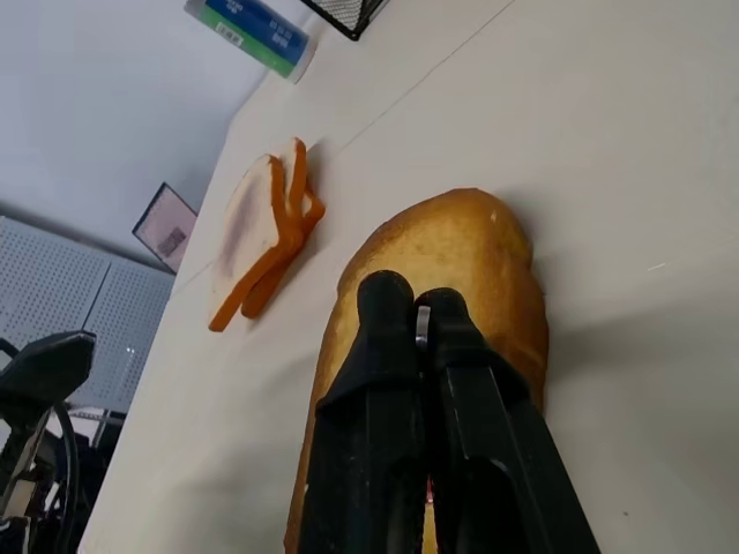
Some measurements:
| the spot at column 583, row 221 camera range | 15 cm |
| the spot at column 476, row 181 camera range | 20 cm |
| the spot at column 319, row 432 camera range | 7 cm |
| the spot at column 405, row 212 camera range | 21 cm |
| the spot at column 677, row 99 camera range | 14 cm |
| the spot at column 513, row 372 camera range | 7 cm |
